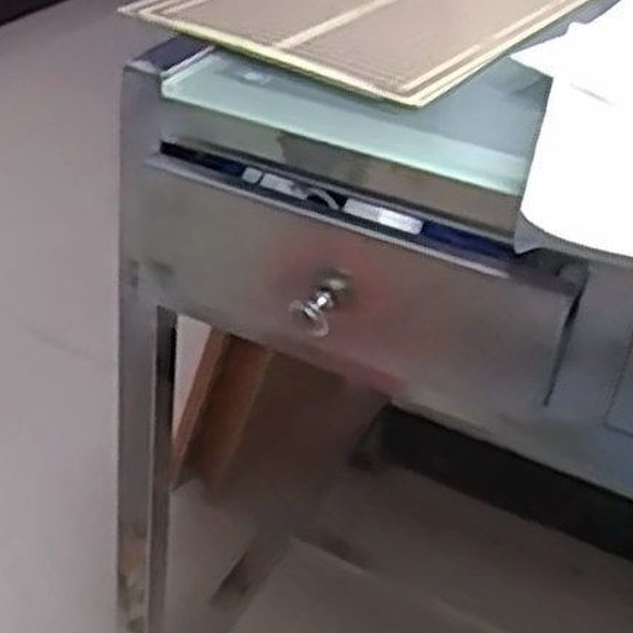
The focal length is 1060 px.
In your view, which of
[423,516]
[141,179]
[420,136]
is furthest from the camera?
[423,516]

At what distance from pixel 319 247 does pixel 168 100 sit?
0.395 feet

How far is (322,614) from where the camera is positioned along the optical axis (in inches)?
48.44

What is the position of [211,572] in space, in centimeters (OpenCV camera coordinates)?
(-13.7, 33.0, 136.0)

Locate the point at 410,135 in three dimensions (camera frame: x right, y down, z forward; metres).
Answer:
(0.048, -0.096, 0.563)

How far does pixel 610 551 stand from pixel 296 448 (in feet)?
1.373

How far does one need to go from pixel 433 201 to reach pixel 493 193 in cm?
3.9

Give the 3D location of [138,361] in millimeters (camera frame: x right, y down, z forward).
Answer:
(-123, 31, 717)

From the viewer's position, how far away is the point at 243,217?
58.8cm

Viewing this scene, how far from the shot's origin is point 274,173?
608 millimetres

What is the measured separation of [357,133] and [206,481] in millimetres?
882

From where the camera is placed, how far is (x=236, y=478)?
1.386 metres

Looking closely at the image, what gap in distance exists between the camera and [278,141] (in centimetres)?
59.3

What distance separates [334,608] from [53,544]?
0.944m

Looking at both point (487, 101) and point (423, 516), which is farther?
point (423, 516)

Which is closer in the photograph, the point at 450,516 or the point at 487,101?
the point at 487,101

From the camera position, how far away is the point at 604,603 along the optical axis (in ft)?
4.256

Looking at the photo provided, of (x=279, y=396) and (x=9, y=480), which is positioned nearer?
(x=279, y=396)

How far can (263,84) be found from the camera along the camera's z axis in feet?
1.981

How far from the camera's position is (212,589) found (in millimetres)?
1349

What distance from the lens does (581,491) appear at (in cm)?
138.3

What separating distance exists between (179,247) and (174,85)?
93 millimetres

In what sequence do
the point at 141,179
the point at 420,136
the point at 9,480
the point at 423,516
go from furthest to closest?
the point at 9,480 > the point at 423,516 > the point at 141,179 > the point at 420,136
